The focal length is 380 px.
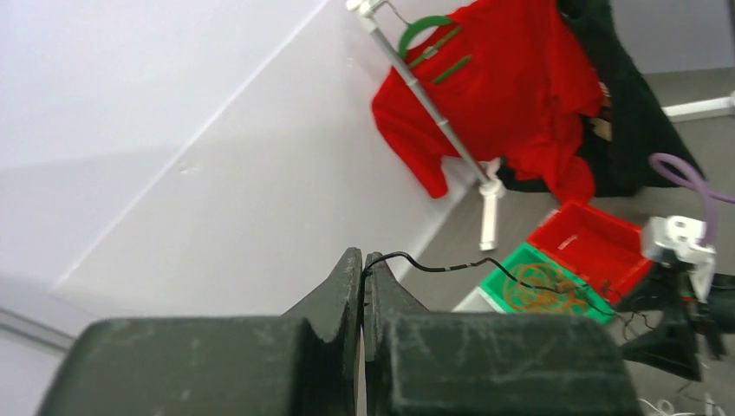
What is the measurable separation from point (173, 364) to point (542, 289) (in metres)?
0.74

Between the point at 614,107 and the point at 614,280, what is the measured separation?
0.30 metres

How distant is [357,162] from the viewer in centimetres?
86.9

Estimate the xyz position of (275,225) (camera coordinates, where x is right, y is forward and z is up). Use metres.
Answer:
(-0.197, 0.802, -0.033)

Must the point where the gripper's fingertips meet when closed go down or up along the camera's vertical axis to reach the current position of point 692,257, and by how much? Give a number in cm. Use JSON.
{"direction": "down", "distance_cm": 2.5}

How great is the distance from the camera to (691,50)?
0.78 m

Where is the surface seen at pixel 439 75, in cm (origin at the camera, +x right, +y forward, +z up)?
(14.7, 75.6, 27.2)

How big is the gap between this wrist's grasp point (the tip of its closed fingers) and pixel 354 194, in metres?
0.74

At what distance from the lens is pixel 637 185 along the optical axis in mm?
556

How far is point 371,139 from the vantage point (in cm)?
87.6

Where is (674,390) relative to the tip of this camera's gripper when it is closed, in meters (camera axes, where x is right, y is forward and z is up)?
(0.421, 0.355, -0.227)

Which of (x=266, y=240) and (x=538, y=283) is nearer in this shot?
(x=538, y=283)

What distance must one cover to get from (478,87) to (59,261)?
824mm

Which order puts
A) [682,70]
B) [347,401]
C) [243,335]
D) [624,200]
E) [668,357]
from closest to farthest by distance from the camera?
1. [243,335]
2. [347,401]
3. [668,357]
4. [624,200]
5. [682,70]

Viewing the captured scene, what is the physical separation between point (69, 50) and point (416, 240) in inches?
31.57

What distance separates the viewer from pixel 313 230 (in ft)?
2.78

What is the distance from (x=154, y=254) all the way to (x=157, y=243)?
22 millimetres

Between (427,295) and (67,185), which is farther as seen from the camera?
(427,295)

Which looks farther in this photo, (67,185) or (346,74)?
(346,74)

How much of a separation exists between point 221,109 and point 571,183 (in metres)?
0.72

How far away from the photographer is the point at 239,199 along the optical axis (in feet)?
2.48

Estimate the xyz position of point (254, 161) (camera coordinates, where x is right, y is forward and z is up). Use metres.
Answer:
(-0.227, 0.755, 0.098)

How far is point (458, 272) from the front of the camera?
2.848 feet

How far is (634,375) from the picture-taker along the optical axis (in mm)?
542

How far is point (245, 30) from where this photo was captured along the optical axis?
0.70 m

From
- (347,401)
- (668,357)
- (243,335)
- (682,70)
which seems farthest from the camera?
(682,70)

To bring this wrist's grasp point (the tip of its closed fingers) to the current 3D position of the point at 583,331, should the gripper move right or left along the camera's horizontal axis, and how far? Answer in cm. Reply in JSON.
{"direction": "right", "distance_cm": 2.2}
